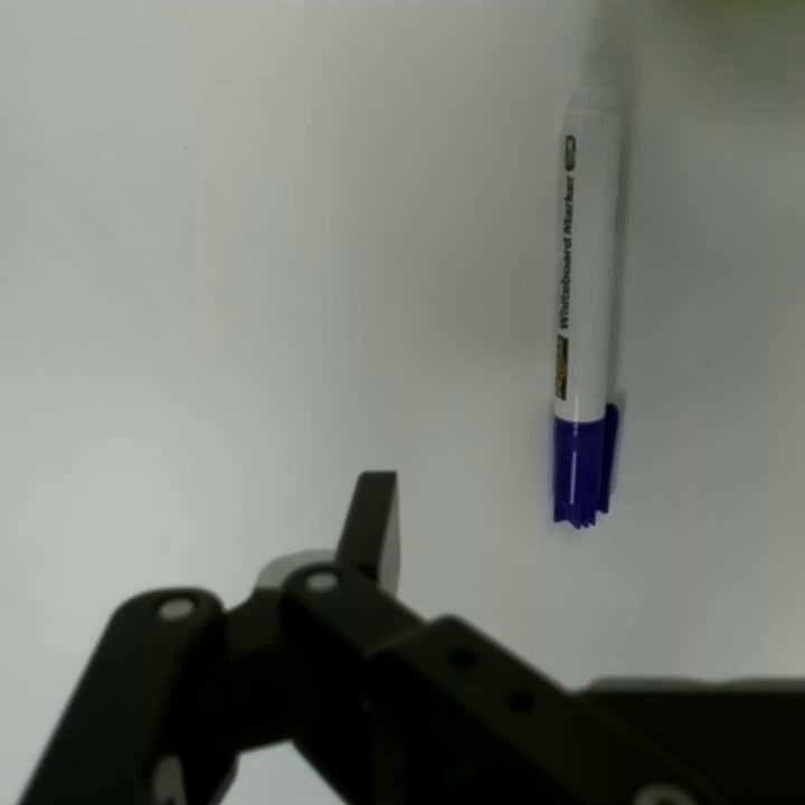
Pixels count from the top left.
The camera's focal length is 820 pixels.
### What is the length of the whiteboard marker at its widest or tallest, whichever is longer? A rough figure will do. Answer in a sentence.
The real-world length of the whiteboard marker comes to approximately 14 cm.

